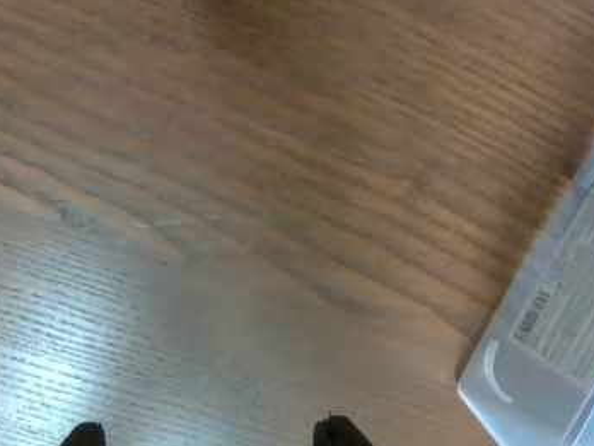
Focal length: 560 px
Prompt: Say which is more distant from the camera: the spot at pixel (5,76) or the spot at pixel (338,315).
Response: The spot at pixel (338,315)

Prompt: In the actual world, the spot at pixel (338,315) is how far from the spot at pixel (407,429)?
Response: Approximately 8.0 cm

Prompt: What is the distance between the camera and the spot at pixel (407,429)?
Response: Approximately 30.6 cm

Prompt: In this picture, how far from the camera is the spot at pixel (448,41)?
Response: Approximately 27.3 cm

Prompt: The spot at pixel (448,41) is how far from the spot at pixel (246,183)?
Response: Approximately 11.6 cm

